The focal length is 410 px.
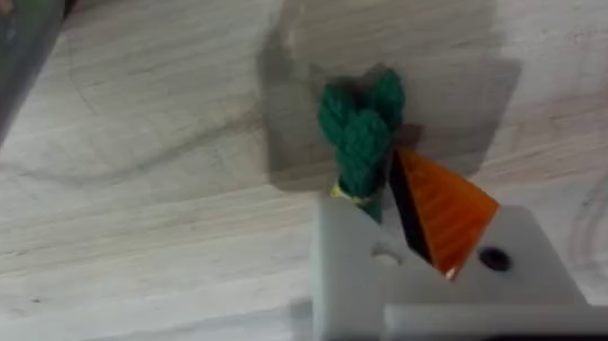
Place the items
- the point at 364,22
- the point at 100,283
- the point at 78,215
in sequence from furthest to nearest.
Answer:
1. the point at 100,283
2. the point at 78,215
3. the point at 364,22

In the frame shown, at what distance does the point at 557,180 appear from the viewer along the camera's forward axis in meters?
0.205

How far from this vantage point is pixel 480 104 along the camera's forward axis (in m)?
0.176

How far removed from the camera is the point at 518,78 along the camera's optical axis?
0.560 ft

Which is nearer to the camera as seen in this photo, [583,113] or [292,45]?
[292,45]

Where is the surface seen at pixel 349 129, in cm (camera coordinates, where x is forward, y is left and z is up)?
(17.6, -2.0, 1.8)

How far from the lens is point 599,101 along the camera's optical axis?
0.180 m

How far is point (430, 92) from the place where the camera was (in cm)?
17.1

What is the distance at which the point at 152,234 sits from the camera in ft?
0.665

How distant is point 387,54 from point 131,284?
178mm

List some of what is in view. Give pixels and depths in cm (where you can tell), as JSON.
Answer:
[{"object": "vegetable", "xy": [359, 131], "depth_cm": 17.3}, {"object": "white holder", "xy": [356, 282]}]

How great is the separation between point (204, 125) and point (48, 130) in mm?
64

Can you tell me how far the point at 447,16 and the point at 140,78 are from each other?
0.119 meters

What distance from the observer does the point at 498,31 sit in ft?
0.519

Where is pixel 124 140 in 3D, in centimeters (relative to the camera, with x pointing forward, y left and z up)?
(17.2, 7.6, 1.3)

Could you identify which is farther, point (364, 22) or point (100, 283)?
point (100, 283)

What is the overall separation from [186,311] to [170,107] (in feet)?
0.433

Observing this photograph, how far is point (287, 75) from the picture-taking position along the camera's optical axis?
16.1 centimetres
